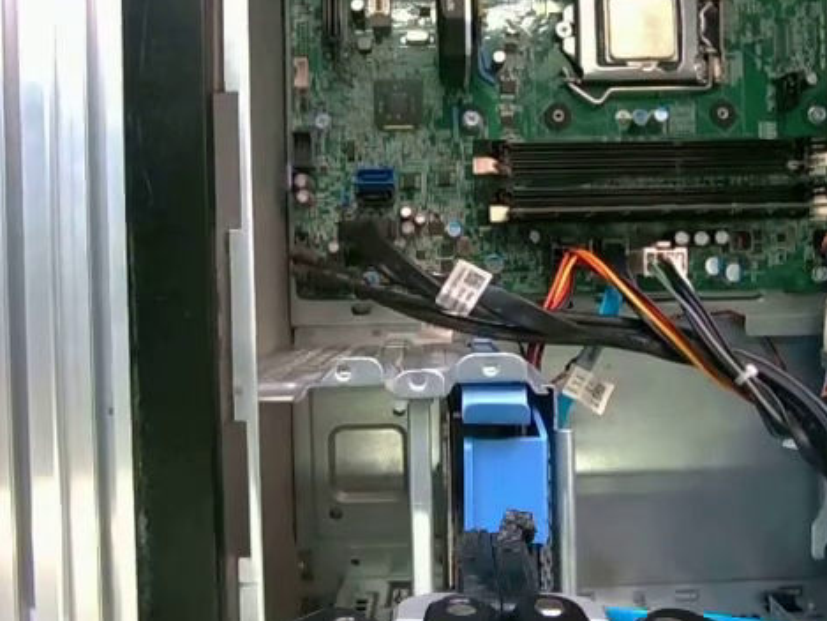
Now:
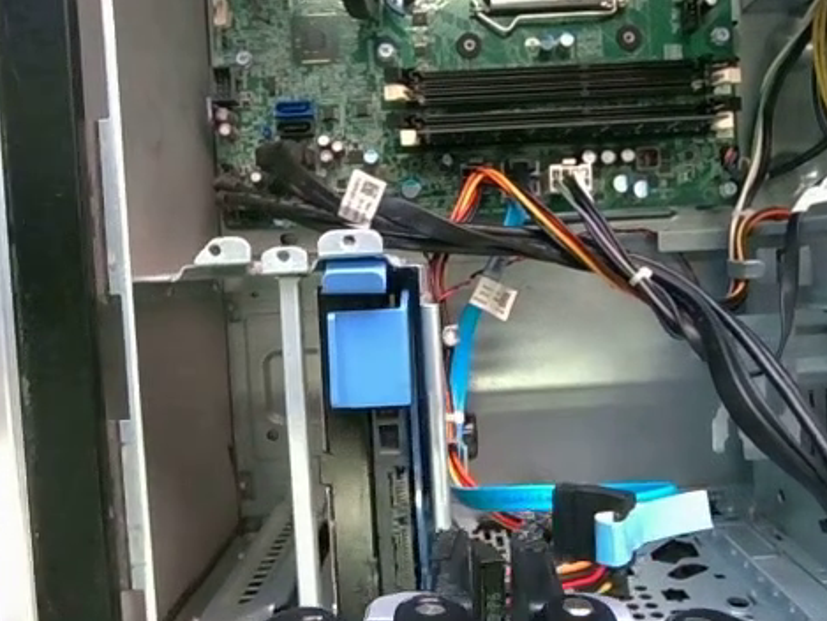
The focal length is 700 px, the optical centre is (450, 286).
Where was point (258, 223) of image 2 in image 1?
[333, 296]
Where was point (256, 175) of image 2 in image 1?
[334, 245]
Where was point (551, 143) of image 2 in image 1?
[641, 221]
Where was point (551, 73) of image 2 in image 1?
[643, 149]
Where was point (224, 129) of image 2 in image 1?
[302, 196]
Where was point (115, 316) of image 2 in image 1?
[240, 444]
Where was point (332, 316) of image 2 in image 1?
[469, 445]
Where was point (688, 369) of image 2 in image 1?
[770, 456]
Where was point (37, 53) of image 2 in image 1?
[172, 160]
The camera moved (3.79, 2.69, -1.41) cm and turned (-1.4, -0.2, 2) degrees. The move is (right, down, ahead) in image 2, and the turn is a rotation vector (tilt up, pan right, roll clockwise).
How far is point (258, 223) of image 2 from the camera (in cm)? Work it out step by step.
Match in image 1: (333, 296)
Lens distortion: small
With the camera's turn undone = (333, 296) rotated by (1.4, 0.2, -2) degrees = (336, 283)
Shift in x = 336 - 258 = 78 px
Pixels from centre = 336 - 450 = -114 px
Depth = (focal length × move right - pixels from centre × move ahead) / shift = (700 × 3.79 - (-114) × (-1.41)) / 78 = (2653 - 160.74) / 78 = 2492.26 / 78 = 32.0 cm
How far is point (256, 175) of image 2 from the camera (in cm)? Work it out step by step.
Match in image 1: (334, 245)
Lens distortion: small
With the camera's turn undone = (334, 245) rotated by (1.4, 0.2, -2) degrees = (335, 232)
Shift in x = 335 - 256 = 79 px
Pixels from centre = 335 - 450 = -115 px
Depth = (focal length × move right - pixels from centre × move ahead) / shift = (700 × 3.79 - (-115) × (-1.41)) / 79 = (2653 - 162.15) / 79 = 2490.85 / 79 = 31.5 cm
